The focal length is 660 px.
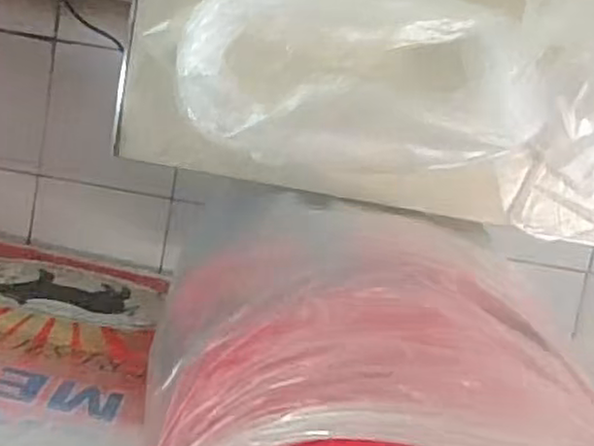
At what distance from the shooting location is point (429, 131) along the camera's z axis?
1.924 ft

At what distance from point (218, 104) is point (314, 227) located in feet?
0.542

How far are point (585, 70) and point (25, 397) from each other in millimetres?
742

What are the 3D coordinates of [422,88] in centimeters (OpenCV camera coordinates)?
(11.4, -12.7, 61.7)

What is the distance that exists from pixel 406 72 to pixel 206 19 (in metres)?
0.197

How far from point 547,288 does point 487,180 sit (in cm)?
94.8

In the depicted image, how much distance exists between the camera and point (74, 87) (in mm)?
1449

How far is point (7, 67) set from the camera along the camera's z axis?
142.8 centimetres

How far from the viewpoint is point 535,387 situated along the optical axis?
0.359 m

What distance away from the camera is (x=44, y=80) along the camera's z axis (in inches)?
56.11

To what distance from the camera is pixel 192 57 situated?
0.538 metres

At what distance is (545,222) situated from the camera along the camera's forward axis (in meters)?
0.676

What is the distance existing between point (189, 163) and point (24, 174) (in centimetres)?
97.9

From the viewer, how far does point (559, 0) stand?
0.508 meters

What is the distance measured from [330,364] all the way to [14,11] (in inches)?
52.12

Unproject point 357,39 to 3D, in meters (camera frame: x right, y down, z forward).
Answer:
(0.049, -0.153, 0.540)

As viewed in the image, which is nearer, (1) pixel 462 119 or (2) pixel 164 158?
(1) pixel 462 119

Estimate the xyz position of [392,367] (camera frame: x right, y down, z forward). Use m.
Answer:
(0.044, 0.067, 0.335)

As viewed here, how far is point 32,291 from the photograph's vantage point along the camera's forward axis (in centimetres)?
118.5
